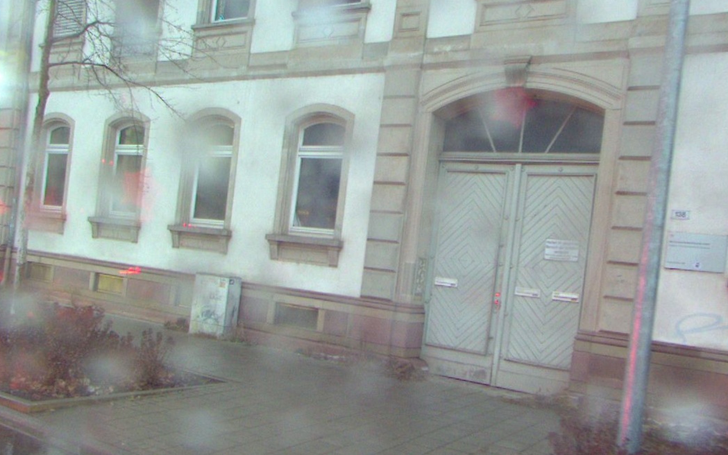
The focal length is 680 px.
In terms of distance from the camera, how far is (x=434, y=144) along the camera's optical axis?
411 inches

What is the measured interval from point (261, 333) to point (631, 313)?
19.6 feet

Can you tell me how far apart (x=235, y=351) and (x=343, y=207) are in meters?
2.76

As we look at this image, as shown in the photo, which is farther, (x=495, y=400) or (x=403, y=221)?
(x=403, y=221)

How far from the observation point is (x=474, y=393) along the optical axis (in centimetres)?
907

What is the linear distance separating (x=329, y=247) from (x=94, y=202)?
6173 mm

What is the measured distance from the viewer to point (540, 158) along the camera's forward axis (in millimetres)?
9774

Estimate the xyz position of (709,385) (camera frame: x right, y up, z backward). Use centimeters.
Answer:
(404, -179, -786)

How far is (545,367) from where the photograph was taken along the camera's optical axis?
9351mm

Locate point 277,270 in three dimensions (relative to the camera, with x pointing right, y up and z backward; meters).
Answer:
(-1.47, -0.70, -11.57)

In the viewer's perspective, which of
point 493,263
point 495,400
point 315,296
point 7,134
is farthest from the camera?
point 7,134

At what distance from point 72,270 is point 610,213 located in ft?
35.8

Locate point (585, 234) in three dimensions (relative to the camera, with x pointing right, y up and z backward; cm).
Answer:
(301, -10, -932)

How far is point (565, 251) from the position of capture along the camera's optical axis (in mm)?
9455

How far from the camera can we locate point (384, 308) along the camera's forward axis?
10262 mm

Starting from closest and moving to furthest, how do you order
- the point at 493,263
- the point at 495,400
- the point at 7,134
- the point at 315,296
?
the point at 495,400 < the point at 493,263 < the point at 315,296 < the point at 7,134

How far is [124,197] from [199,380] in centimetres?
739

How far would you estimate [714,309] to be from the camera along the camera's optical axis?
799 centimetres

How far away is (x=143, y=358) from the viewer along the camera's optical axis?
7933 millimetres

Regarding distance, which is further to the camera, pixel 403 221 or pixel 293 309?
pixel 293 309

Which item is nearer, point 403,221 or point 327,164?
point 403,221

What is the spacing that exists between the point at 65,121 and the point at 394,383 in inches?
392

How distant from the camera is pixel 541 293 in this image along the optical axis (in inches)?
377
